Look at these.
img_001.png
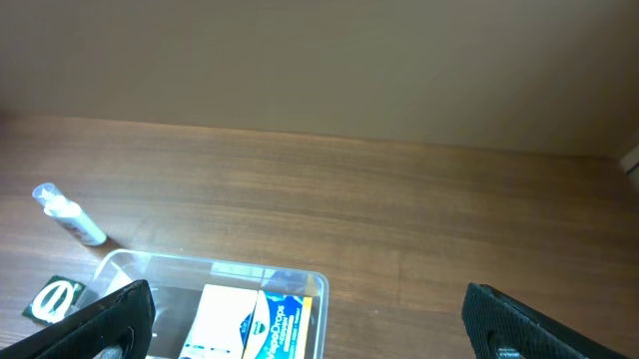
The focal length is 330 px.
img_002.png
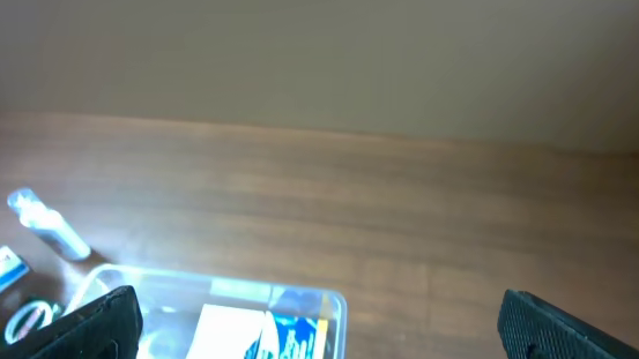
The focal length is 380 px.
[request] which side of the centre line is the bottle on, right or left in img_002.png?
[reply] Left.
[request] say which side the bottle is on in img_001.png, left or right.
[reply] Left.
